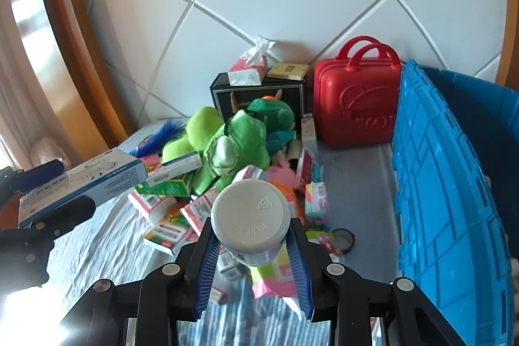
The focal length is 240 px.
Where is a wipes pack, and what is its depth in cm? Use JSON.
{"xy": [277, 279], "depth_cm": 32.8}
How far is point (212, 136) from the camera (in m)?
0.538
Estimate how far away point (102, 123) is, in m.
0.896
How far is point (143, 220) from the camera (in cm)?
57.3
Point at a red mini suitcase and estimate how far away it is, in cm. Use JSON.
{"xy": [354, 100], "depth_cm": 52.3}
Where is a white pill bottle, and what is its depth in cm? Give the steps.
Location: (251, 220)
Endpoints: (232, 254), (269, 183)
Apparent size = √((269 - 232)² + (254 - 183)²) = 80 px
True size ≈ 3.5 cm
Depth = focal length × true size / apparent size = 240 × 3.5 / 80 = 10.5 cm
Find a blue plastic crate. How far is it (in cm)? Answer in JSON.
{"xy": [446, 192], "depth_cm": 19.8}
